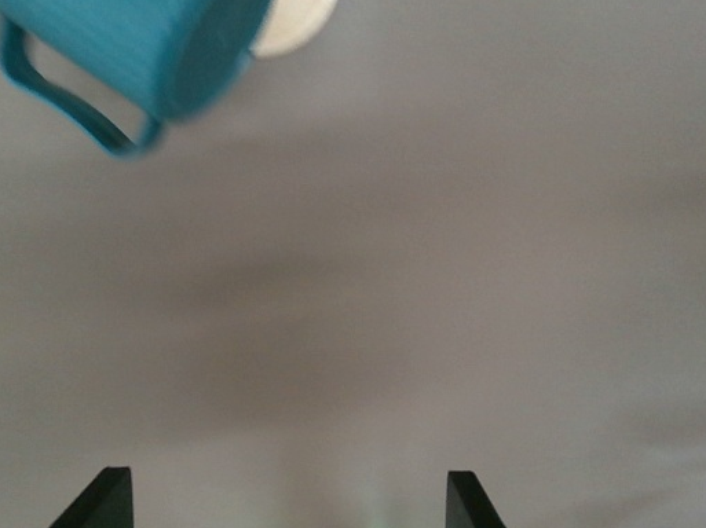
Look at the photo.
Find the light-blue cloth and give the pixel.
I can't see the light-blue cloth here.

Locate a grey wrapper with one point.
There isn't a grey wrapper in this view.

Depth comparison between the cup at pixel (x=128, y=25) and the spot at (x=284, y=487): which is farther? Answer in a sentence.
Between the cup at pixel (x=128, y=25) and the spot at (x=284, y=487), the object deeper in the scene is the spot at (x=284, y=487).

